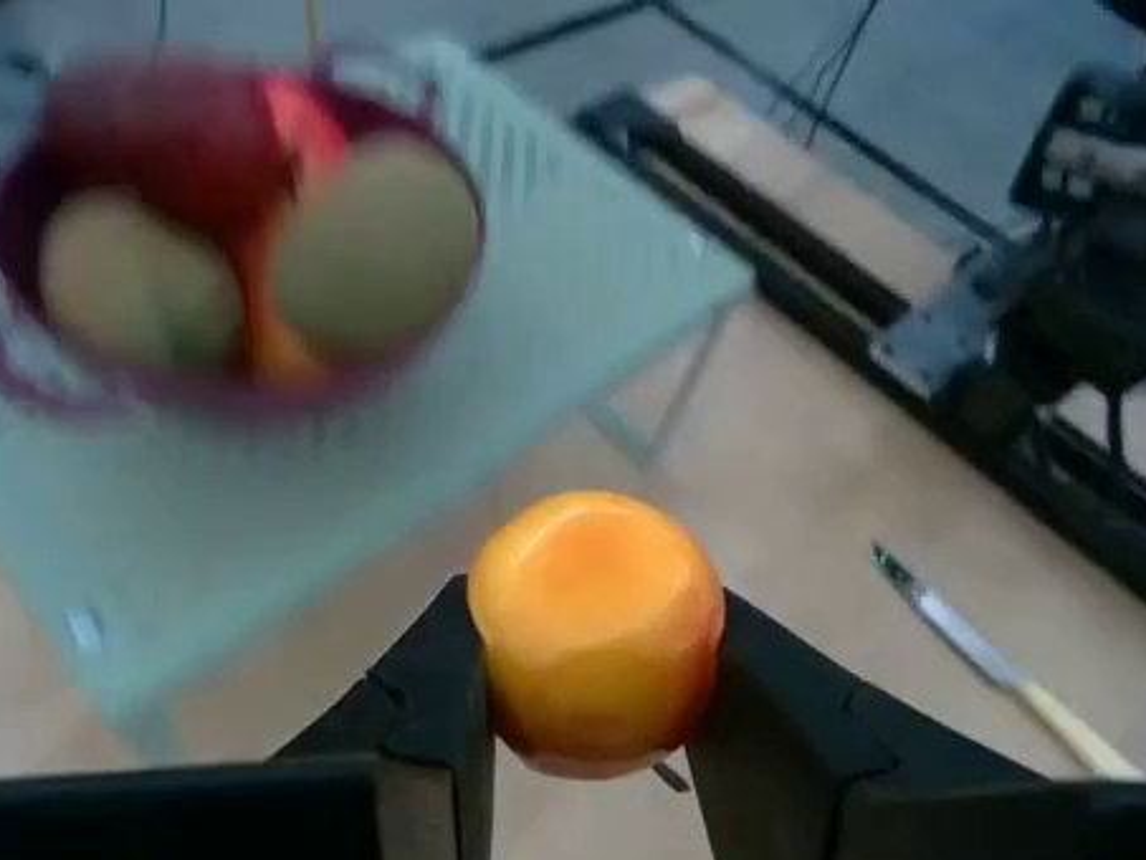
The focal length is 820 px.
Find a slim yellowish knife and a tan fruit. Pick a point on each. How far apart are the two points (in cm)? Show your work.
Slim yellowish knife: pixel (1081, 742), depth ≈ 43.4 cm
Tan fruit: pixel (137, 282), depth ≈ 22.1 cm
Offset across the image ≈ 45.2 cm
Depth offset = 43.4 − 22.1 = 21.3 cm
Distance = √(offset across the image² + depth offset²) = √(45.2² + 21.3²) = 50.0 cm
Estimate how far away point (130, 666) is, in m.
0.239
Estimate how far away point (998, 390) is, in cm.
51.2
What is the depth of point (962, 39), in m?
2.759
